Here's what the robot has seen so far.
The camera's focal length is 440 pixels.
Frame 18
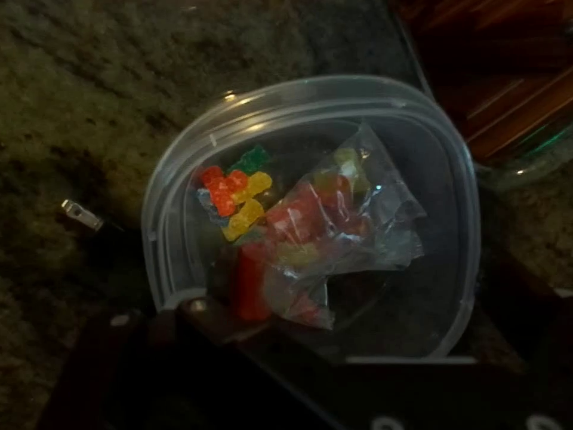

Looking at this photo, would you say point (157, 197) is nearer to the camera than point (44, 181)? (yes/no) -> yes
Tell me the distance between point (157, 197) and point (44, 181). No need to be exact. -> 107 mm
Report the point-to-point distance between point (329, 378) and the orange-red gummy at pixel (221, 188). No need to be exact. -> 178 mm
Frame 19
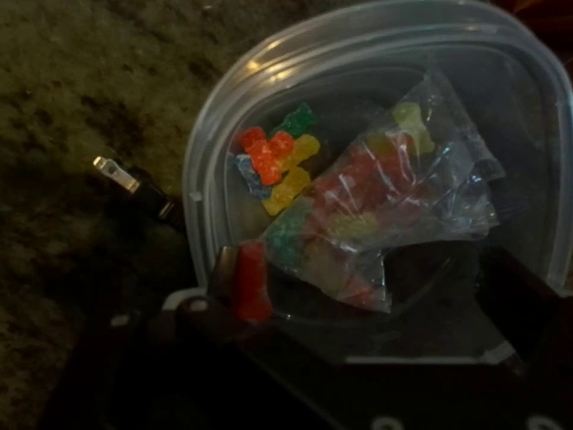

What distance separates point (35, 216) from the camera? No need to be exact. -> 221 mm
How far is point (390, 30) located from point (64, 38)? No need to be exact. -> 145 mm
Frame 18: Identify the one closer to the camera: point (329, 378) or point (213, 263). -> point (329, 378)
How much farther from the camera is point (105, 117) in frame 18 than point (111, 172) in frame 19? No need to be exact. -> 35 mm
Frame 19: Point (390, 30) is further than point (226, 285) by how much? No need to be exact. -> 28 mm
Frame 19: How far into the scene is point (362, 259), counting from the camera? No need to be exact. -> 225 mm
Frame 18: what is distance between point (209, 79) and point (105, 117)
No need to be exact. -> 61 mm
